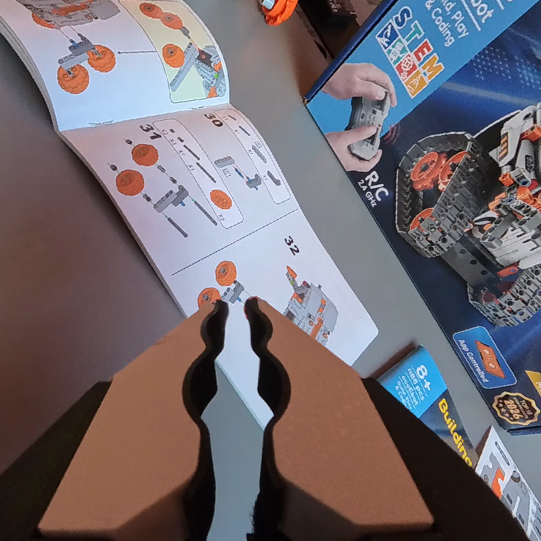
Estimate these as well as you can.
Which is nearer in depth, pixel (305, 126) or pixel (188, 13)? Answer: pixel (188, 13)
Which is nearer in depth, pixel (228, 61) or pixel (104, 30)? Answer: pixel (104, 30)
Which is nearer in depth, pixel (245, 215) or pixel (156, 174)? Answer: pixel (156, 174)
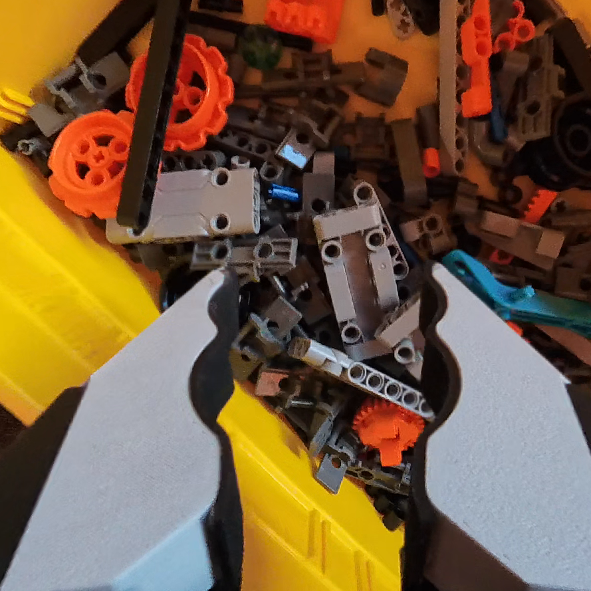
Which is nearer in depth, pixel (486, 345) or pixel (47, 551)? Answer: pixel (47, 551)
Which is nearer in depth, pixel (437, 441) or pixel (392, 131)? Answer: pixel (437, 441)
